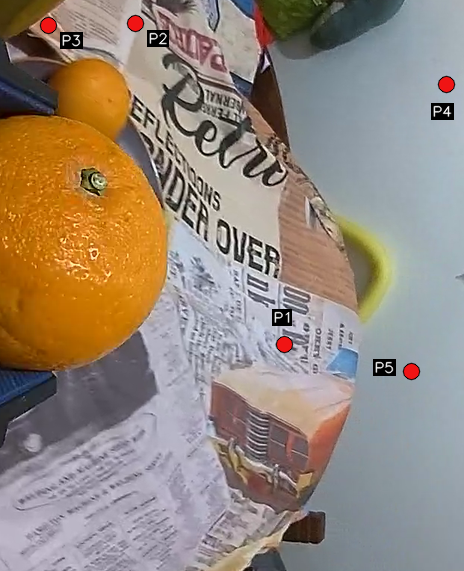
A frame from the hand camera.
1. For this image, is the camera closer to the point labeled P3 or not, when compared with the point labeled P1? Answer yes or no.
Yes
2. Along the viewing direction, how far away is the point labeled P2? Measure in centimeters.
Approx. 37.8 centimetres
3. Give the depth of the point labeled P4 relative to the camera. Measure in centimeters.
Approx. 141.7 centimetres
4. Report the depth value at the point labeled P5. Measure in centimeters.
Approx. 141.8 centimetres
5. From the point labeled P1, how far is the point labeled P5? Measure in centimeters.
Approx. 99.2 centimetres
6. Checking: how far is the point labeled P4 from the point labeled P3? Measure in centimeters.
Approx. 155.7 centimetres
